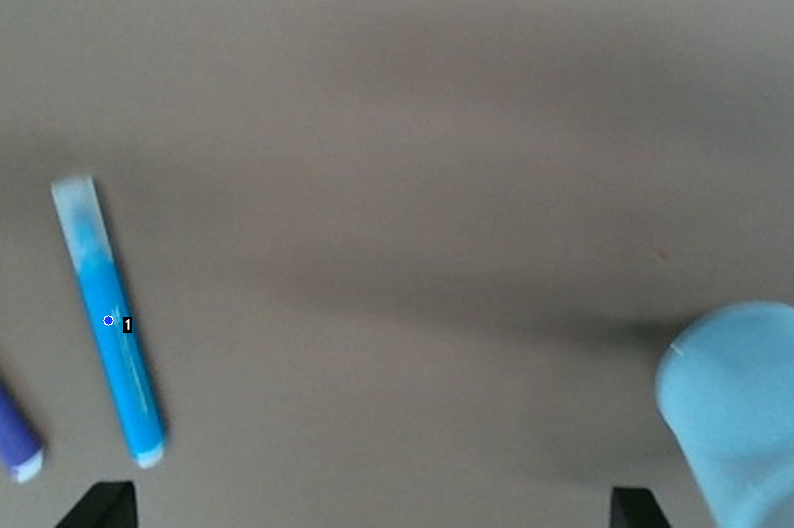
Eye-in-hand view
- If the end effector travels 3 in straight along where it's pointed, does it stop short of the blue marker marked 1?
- Yep.
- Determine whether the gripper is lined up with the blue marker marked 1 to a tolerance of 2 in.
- Nope.
